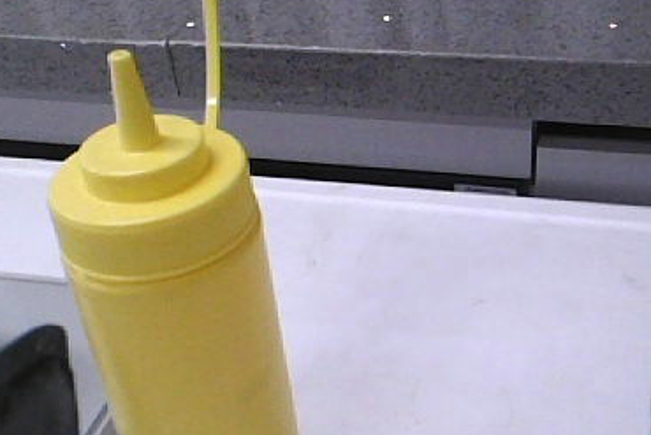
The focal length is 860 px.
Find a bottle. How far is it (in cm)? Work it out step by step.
Position in the image: (185, 349)
Edge pixels: (69, 273), (264, 243)
Apparent size = sqrt((264 - 69)**2 + (273 - 243)**2) = 197 px
True size ~ 5.8 cm
Depth = focal length * true size / apparent size = 860 * 5.8 / 197 = 25.3 cm
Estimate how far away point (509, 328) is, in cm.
43.2
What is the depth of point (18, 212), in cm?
56.4
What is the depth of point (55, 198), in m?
0.255
